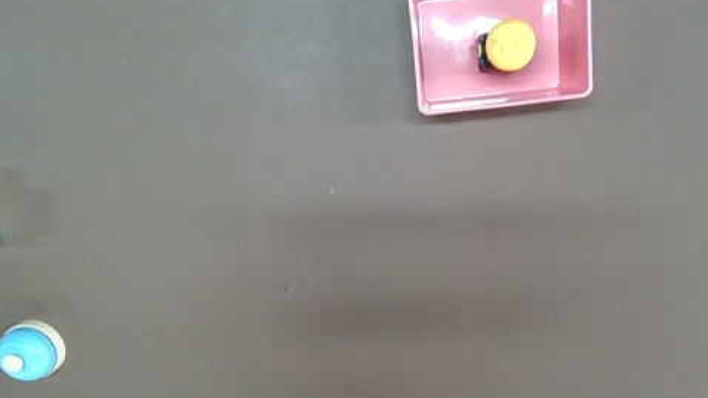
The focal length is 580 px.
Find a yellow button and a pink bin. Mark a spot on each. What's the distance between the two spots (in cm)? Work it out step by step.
Yellow button: at (513, 40), depth ≈ 47.9 cm
Pink bin: at (456, 3), depth ≈ 51.4 cm
Offset in the image plane ≈ 6.4 cm
Depth offset = 51.4 - 47.9 = 3.5 cm
Straight-line distance = √(offset in the image plane² + depth offset²) = √(6.4² + 3.5²) = 7.3 cm
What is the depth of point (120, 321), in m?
0.613
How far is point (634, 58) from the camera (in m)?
0.527
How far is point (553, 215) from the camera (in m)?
0.569
